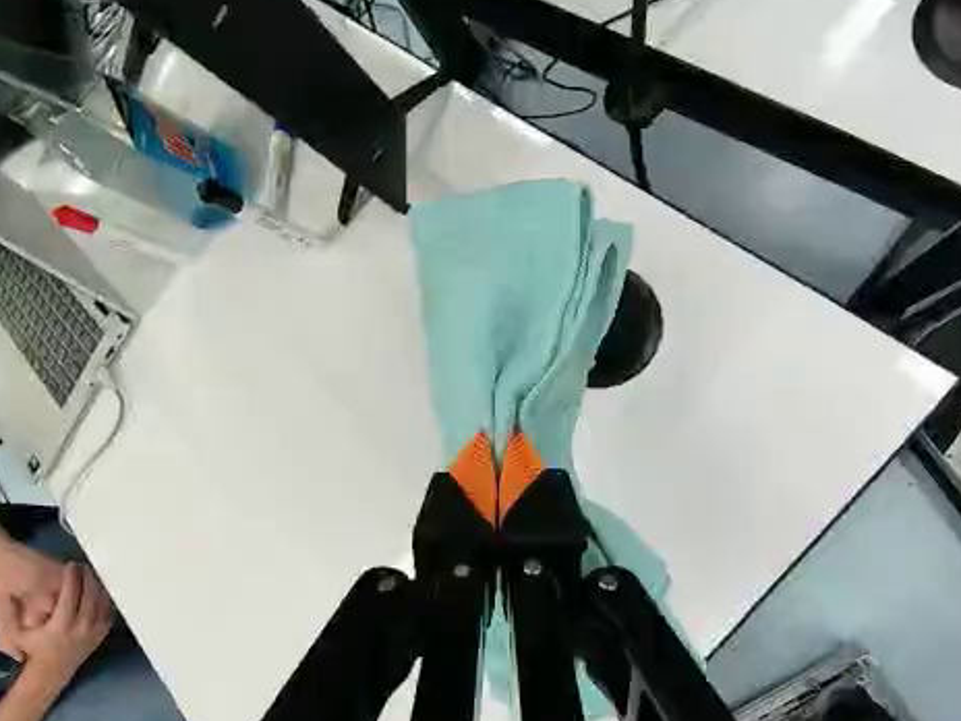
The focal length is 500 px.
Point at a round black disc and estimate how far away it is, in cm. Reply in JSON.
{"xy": [632, 334], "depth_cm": 34.5}
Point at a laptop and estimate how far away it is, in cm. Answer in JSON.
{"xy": [36, 311], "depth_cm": 57.4}
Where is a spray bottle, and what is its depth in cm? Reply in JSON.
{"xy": [90, 135], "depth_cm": 38.3}
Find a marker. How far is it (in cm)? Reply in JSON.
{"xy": [276, 179], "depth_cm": 46.6}
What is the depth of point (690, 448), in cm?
32.5
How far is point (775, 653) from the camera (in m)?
0.956
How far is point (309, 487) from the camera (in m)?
0.428
